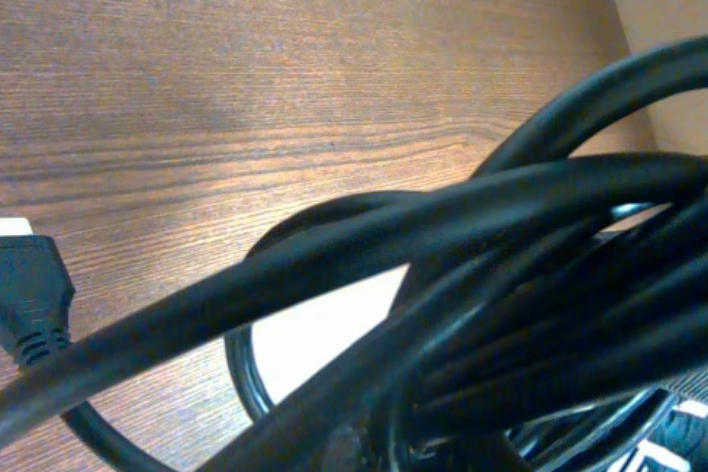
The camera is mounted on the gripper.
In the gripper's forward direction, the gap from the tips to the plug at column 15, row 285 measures 3.3 centimetres.
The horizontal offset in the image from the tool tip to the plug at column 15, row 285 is 10.8 centimetres to the left.
